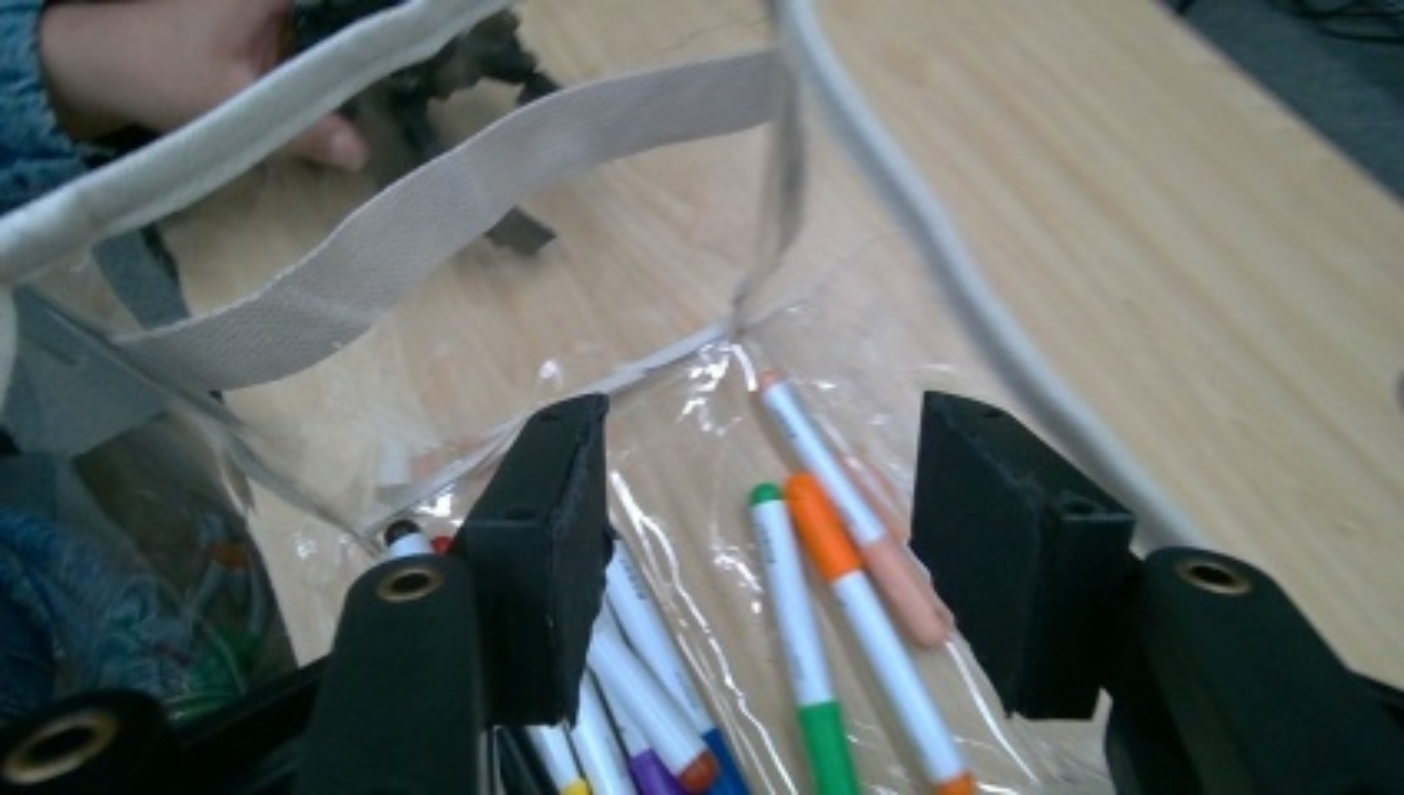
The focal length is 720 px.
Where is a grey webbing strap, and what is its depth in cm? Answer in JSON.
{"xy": [432, 207], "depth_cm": 18.9}
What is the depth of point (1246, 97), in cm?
43.0
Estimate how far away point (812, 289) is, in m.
0.363
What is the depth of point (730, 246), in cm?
37.2
